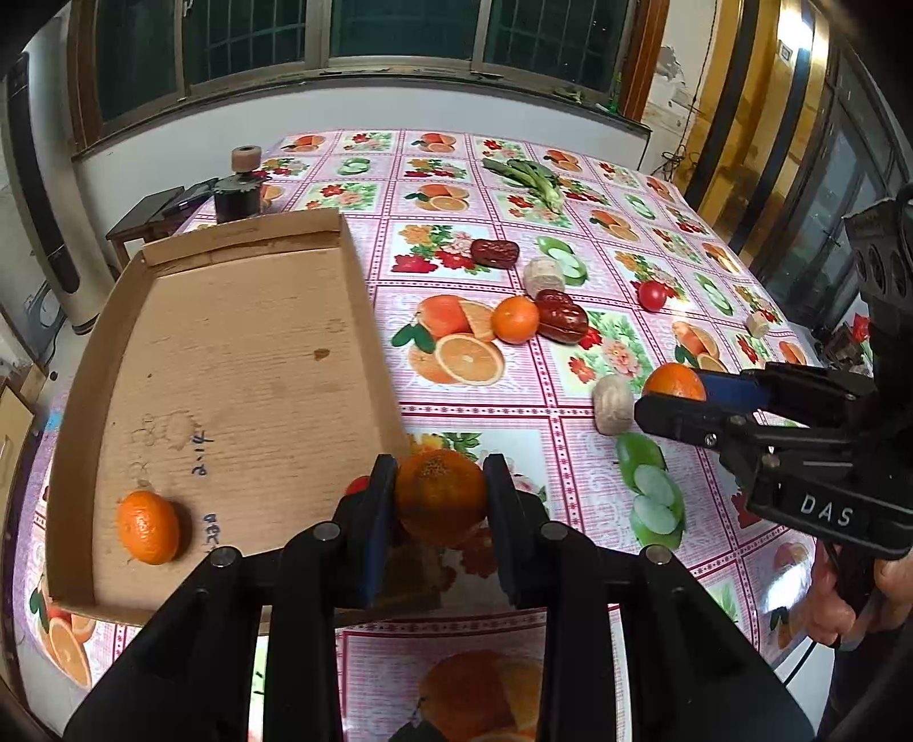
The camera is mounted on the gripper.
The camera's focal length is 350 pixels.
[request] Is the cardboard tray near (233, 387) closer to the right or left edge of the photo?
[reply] left
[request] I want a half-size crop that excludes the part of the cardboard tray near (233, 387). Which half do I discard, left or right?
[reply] left
